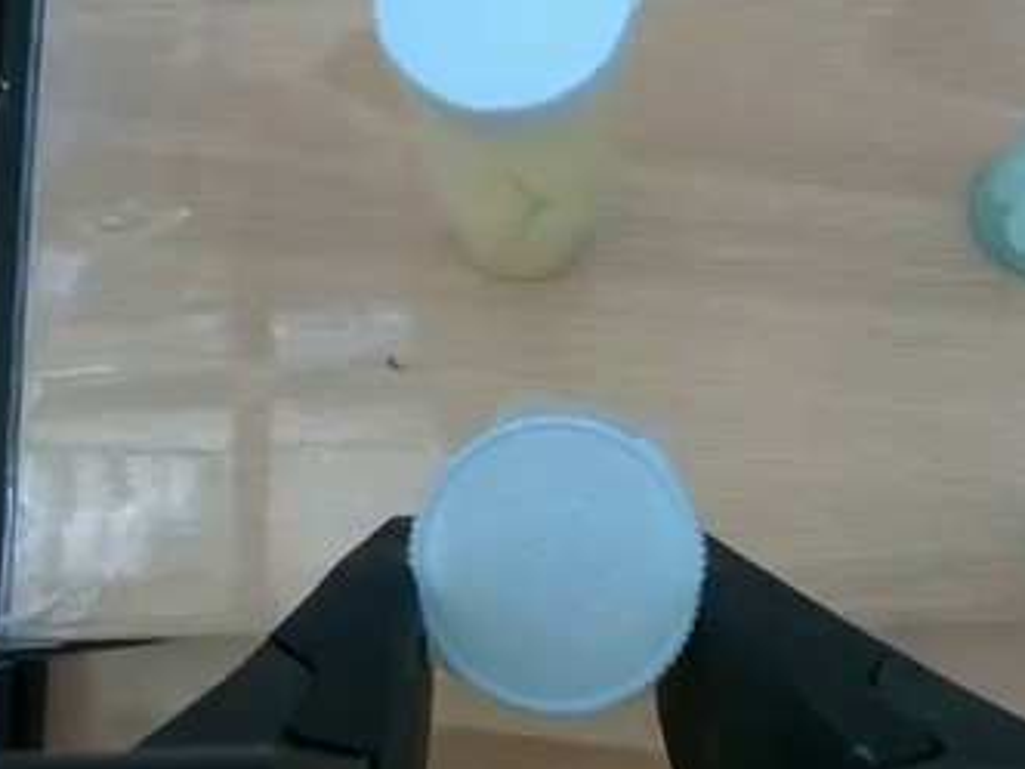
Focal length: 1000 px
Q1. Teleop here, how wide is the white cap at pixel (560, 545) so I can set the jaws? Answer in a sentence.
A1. Edge to edge, the white cap at pixel (560, 545) spans 2.6 centimetres.

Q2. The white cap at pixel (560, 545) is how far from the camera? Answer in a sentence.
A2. The depth of the white cap at pixel (560, 545) is 8.9 centimetres.

